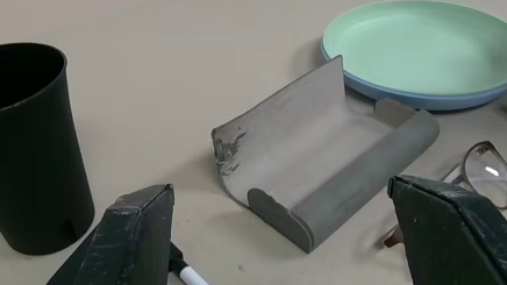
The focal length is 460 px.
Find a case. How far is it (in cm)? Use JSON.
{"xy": [323, 165], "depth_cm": 32.9}
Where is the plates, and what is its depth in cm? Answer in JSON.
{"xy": [428, 51], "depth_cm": 45.1}
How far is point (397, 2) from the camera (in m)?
0.514
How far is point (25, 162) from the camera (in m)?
0.230
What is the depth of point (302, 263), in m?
0.271
